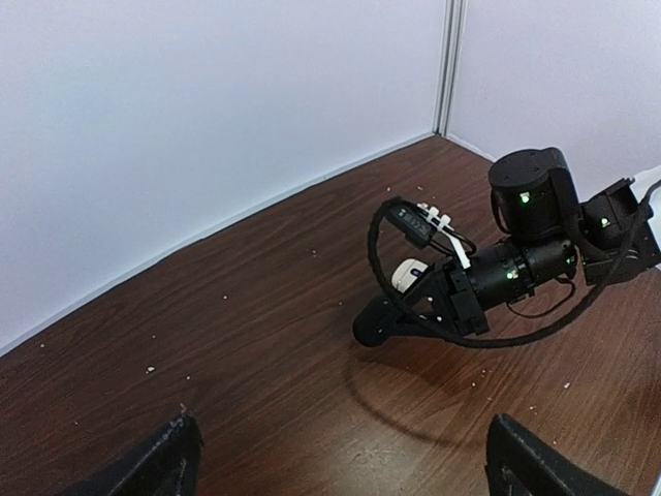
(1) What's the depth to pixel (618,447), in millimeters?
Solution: 272
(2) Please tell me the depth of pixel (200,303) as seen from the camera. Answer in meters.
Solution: 0.444
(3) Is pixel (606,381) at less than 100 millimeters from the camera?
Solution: No
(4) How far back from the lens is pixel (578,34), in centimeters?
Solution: 44.4
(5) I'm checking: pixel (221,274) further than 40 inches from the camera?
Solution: No
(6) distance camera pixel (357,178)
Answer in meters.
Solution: 0.643
